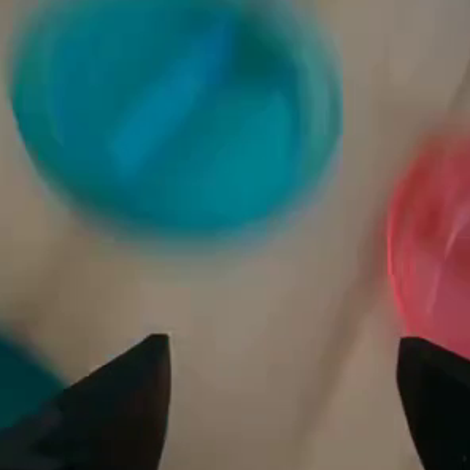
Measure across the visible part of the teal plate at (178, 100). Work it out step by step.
Real size: about 16.0 cm
Edge pixels: (13, 112), (342, 112)
Size in the image = 342 - 13 = 329 px
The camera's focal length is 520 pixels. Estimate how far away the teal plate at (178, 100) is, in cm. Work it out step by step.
Distance = focal length * real size / size in the image = 520 * 16.0 / 329 = 25.3 cm
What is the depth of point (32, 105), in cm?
22.9
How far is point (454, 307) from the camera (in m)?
0.262
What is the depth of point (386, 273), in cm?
25.6
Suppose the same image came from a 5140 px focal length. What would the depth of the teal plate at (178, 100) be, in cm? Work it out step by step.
Distance = focal length * real size / size in the image = 5140 * 16.0 / 329 = 250.0 cm
